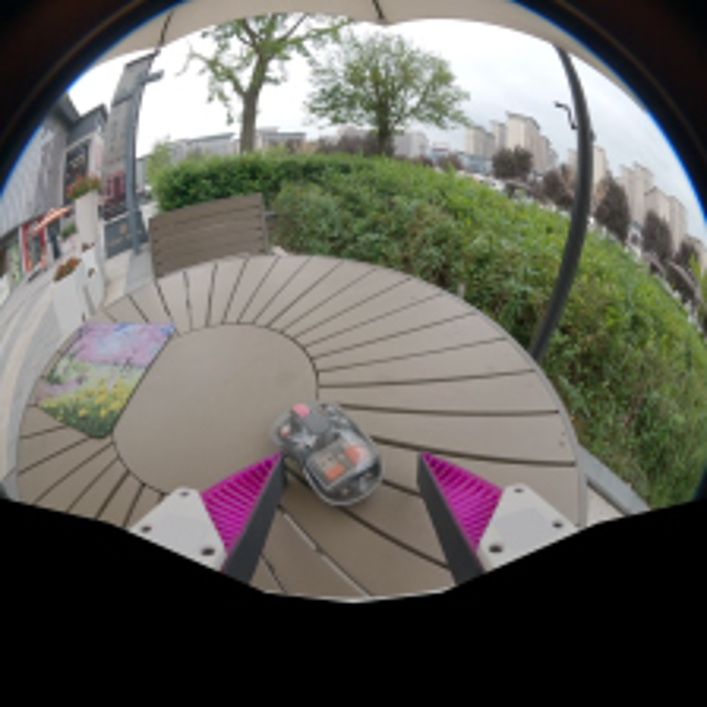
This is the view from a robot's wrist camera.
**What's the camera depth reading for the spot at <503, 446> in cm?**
About 22.8 centimetres.

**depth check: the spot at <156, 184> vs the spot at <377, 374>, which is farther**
The spot at <156, 184>.

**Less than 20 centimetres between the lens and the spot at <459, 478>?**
Yes.

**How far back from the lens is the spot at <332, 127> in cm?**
About 450.7 centimetres.

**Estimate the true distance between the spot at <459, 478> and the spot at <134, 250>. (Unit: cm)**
About 519.3 centimetres.

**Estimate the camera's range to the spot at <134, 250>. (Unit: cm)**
About 324.7 centimetres.

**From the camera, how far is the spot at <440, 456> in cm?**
About 22.3 centimetres.

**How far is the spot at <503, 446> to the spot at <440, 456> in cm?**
About 6.9 centimetres.

